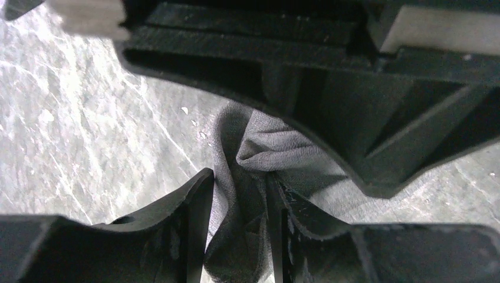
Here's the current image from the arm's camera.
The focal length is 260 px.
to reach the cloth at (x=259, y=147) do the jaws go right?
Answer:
yep
